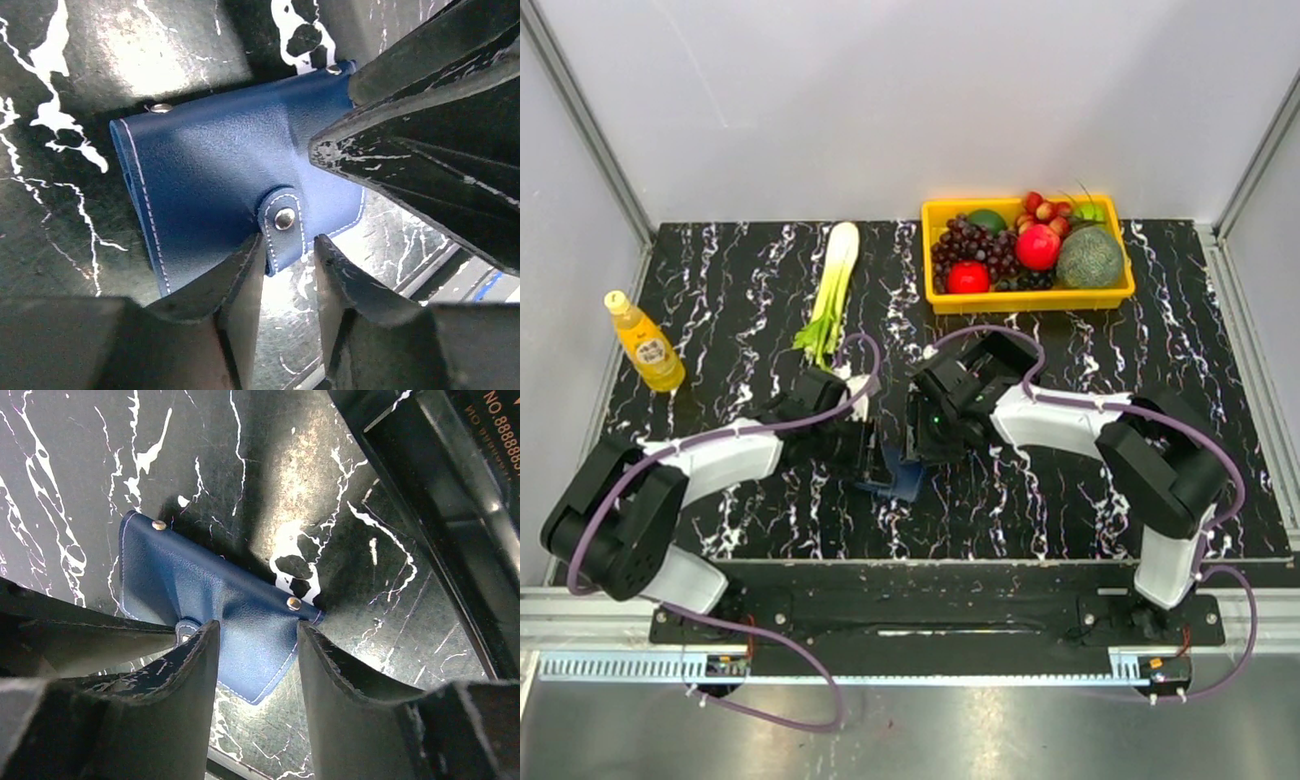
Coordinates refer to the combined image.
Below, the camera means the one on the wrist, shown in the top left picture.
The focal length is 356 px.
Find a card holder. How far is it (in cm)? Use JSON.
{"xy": [208, 175], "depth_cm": 12.2}
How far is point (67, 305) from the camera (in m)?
0.034
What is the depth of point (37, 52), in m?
0.097
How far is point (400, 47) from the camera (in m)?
0.131
